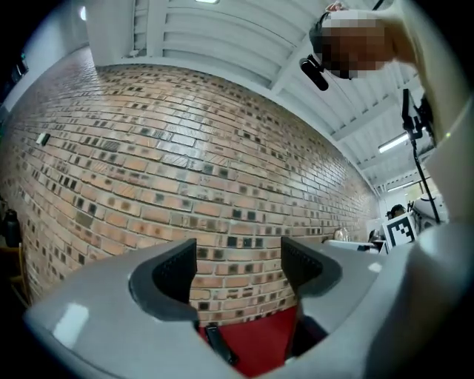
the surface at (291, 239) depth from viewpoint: 9.2 cm
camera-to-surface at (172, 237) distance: 35.3 cm
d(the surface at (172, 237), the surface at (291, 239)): 41.2 cm
